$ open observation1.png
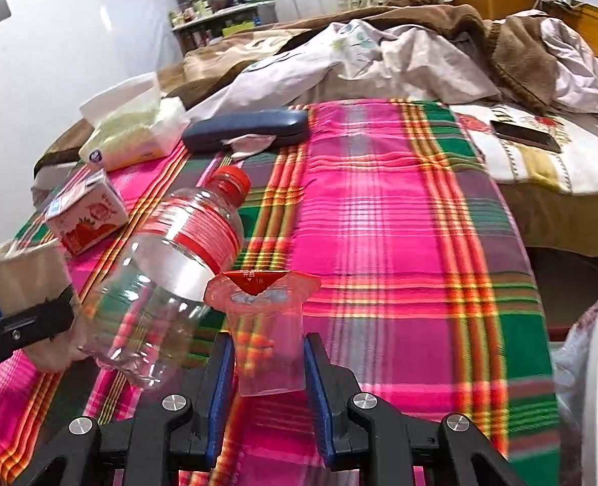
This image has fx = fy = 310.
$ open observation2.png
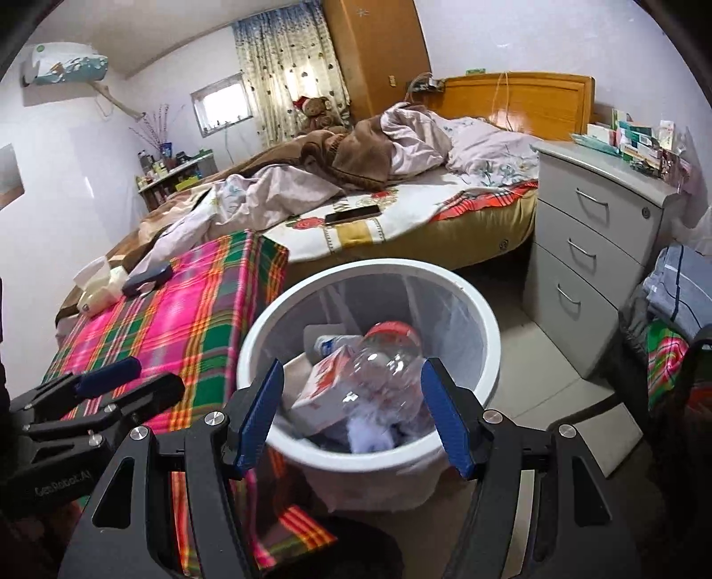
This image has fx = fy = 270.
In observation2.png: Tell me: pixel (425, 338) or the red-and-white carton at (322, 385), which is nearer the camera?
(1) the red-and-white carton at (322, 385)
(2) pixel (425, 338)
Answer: (1) the red-and-white carton at (322, 385)
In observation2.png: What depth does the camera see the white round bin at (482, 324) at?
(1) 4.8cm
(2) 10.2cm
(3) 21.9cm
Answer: (3) 21.9cm
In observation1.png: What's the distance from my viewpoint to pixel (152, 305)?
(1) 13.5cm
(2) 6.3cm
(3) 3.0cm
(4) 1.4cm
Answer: (1) 13.5cm
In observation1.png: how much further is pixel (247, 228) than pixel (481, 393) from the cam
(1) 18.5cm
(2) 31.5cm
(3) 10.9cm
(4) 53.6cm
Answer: (3) 10.9cm
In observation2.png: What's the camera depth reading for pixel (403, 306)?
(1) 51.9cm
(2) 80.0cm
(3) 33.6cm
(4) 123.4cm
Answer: (3) 33.6cm
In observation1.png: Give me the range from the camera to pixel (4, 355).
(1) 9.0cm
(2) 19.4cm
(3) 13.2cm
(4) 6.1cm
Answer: (1) 9.0cm
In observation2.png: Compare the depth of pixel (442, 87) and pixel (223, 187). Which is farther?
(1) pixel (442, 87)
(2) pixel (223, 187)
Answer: (1) pixel (442, 87)
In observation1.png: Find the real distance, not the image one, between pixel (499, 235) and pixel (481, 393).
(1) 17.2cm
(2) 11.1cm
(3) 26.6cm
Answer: (2) 11.1cm
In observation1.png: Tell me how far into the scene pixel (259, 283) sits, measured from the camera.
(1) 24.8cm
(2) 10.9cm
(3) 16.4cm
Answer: (2) 10.9cm
